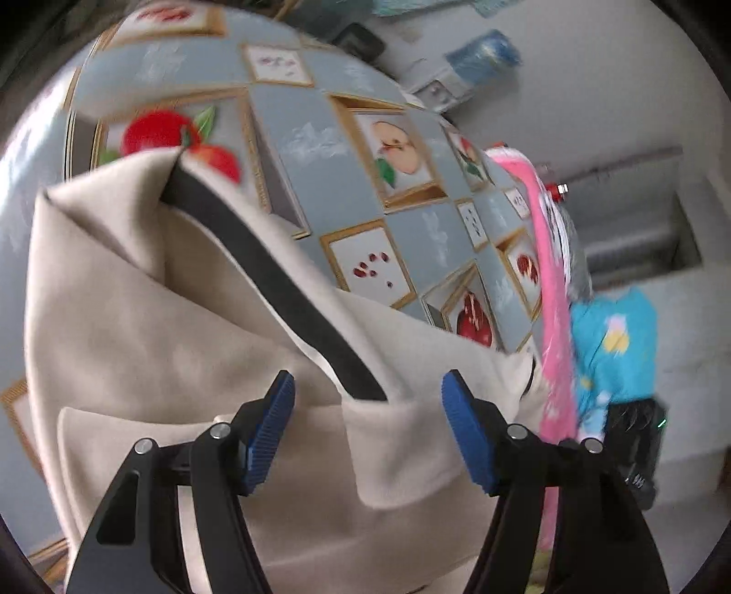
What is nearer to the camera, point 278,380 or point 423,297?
point 278,380

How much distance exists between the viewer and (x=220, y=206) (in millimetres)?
97

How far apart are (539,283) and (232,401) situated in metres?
0.48

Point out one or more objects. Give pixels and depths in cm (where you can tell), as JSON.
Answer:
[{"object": "fruit-patterned tablecloth", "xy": [320, 137], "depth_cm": 18.9}, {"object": "water dispenser", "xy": [480, 60]}, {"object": "beige jacket", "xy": [151, 329], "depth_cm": 8.3}, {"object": "pink blanket", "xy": [548, 283], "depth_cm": 46.6}, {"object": "blue pillow", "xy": [612, 338]}]

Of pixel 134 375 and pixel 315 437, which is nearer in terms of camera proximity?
pixel 134 375

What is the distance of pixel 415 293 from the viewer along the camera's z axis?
0.23 meters

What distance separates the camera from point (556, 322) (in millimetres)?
451

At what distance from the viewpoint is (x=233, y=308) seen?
115 mm

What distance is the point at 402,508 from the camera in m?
0.15

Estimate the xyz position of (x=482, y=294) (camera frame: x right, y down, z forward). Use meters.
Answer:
(0.141, -0.015, 0.317)

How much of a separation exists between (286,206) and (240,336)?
90mm

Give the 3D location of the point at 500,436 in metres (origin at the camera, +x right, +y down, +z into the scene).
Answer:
(0.043, 0.041, 0.075)

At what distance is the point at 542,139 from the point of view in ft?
4.85

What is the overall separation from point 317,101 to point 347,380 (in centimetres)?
22.4

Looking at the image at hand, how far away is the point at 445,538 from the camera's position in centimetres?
17.4

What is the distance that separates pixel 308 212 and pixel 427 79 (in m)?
1.60

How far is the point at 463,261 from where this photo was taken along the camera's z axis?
299mm

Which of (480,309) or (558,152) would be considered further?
(558,152)
